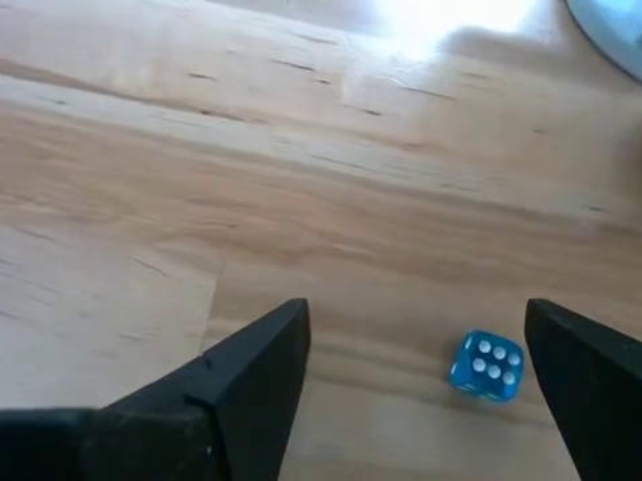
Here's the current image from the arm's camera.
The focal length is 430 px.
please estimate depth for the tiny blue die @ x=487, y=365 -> 10.8 cm
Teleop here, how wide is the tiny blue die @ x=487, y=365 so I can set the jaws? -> 1.8 cm
